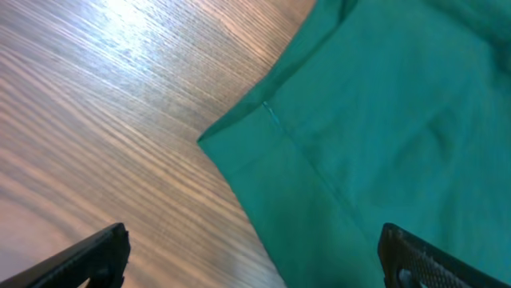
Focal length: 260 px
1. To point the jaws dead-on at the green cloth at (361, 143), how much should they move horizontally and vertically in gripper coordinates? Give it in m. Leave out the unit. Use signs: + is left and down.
-0.111, 0.046
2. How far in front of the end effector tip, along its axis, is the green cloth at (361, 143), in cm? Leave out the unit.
17.4
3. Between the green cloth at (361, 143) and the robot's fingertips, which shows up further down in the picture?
the robot's fingertips
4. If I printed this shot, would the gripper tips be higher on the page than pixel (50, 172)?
no
